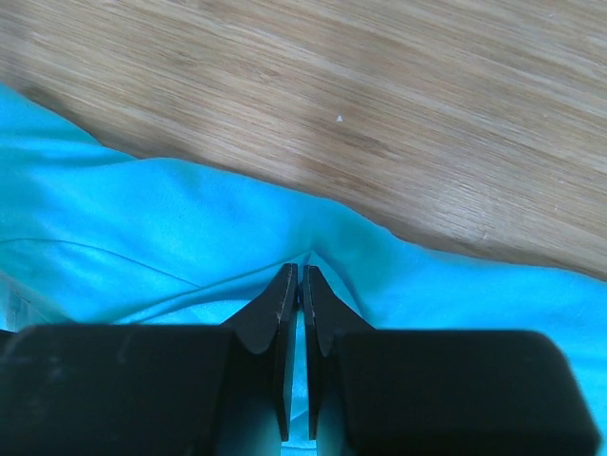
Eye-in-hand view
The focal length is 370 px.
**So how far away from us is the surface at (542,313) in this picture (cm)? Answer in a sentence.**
Measured from the camera, the surface at (542,313) is 14.5 cm away.

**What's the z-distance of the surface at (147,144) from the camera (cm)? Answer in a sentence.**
The surface at (147,144) has a depth from the camera of 16.1 cm.

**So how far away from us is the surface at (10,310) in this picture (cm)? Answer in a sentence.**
The camera sees the surface at (10,310) at a depth of 19.8 cm.

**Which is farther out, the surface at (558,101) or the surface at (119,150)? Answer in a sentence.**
Checking the surface at (558,101) against the surface at (119,150), the farther from the camera turns out to be the surface at (119,150).

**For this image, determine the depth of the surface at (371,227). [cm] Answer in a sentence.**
Along the camera's viewing axis, the surface at (371,227) is 14.6 cm out.

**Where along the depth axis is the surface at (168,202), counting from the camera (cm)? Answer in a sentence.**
The camera sees the surface at (168,202) at a depth of 15.3 cm.

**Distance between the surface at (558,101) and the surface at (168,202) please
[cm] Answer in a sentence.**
The Euclidean distance from the surface at (558,101) to the surface at (168,202) measures 15.2 cm.

